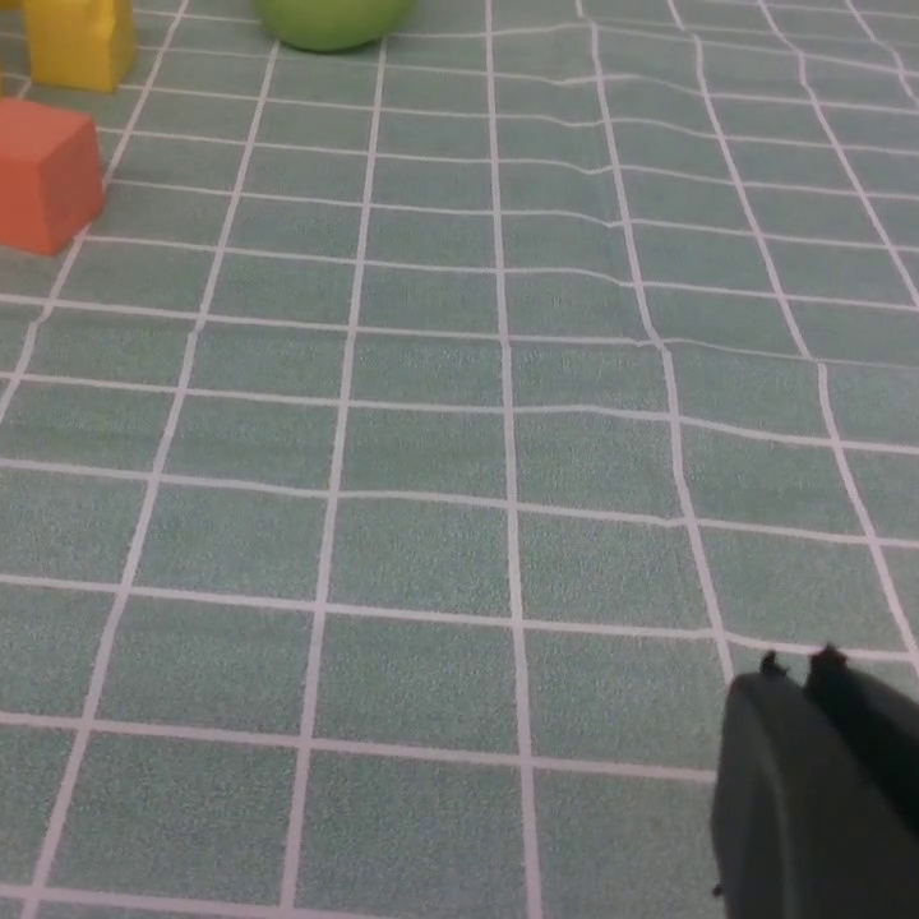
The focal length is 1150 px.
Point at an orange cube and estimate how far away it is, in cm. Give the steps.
Pixel: (24, 174)
Edges: (8, 246), (39, 103)
Span in the image = √((39 − 8)² + (246 − 103)²) = 146 px
Actual span ≈ 4.9 cm
Depth = focal length × actual span ÷ span in the image = 1150 × 4.9 ÷ 146 = 38.6 cm
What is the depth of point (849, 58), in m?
0.512
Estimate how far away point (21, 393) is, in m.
0.339
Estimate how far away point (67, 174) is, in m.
0.384
